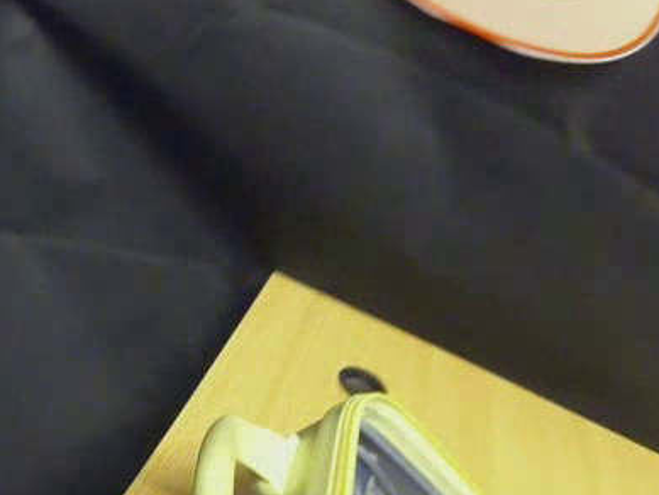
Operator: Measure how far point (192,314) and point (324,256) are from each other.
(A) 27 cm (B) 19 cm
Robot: (B)
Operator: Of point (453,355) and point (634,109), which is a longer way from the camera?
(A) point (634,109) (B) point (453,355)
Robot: (B)
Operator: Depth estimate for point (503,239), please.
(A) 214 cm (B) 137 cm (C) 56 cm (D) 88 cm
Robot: (C)
